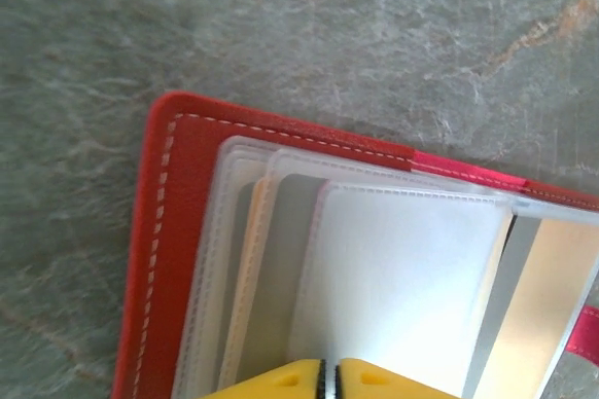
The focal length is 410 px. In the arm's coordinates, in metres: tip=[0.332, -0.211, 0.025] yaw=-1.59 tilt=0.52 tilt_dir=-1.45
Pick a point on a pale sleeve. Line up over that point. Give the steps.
Pale sleeve: pixel (401, 279)
Going straight down, the gripper lands at: (304, 346)
Error right in the picture: about 0.023 m
Error up in the picture: about 0.017 m
Picture right, in the arm's axes = (cos(yaw), sin(yaw)) = (cos(-1.59), sin(-1.59)) = (-0.019, -1.000)
Picture up, in the arm's axes = (-sin(yaw), cos(yaw)) = (1.000, -0.019)
Move = error right * picture right + error up * picture up = 0.023 * (-0.019, -1.000) + 0.017 * (1.000, -0.019) = (0.017, -0.023) m
Target = tip + move = (0.332, -0.211) + (0.017, -0.023) = (0.349, -0.234) m
Distance to move = sqrt(0.017^2 + (-0.023)^2) = 0.029 m
Lined up already (within 0.02 m)? 0.029 >= 0.02, so no
